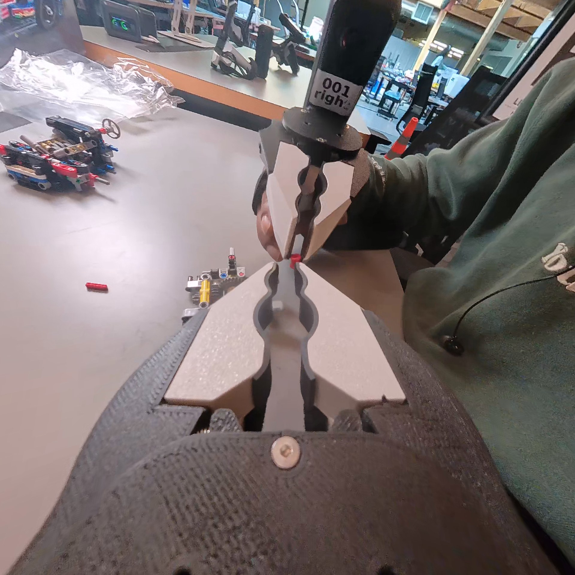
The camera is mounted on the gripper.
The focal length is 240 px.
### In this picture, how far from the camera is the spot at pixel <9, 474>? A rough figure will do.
Its depth is about 13 cm.

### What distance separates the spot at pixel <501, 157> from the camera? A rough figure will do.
28 cm, roughly.

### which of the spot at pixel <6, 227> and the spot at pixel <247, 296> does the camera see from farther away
It's the spot at pixel <6, 227>.

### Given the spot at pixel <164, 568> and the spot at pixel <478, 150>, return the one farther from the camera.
The spot at pixel <478, 150> is the farther one.

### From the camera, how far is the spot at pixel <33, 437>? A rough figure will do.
Looks like 14 cm.

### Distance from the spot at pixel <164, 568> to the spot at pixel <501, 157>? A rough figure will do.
It's about 41 cm.

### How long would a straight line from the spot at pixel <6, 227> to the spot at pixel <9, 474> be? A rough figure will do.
Roughly 22 cm in a straight line.

